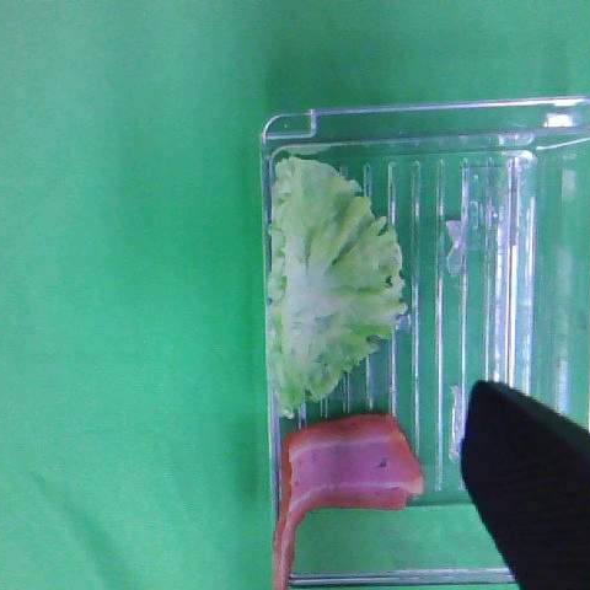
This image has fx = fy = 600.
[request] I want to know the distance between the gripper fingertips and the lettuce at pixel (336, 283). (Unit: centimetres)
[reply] 17.7
